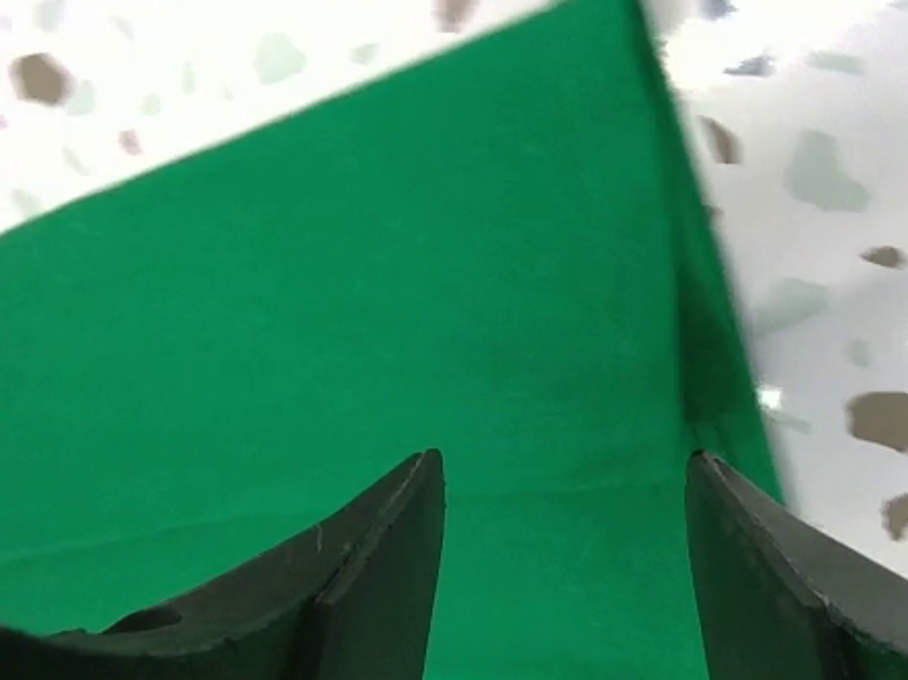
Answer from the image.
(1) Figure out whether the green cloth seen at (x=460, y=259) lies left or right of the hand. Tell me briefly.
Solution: The answer is left.
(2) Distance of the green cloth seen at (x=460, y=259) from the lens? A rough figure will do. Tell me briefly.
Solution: Approximately 0.22 meters.
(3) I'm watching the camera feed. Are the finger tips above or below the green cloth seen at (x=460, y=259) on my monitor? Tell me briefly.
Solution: In the frame, the finger tips are below the green cloth seen at (x=460, y=259).
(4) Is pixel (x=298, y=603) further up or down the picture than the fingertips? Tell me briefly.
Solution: In the picture, pixel (x=298, y=603) appears further down.
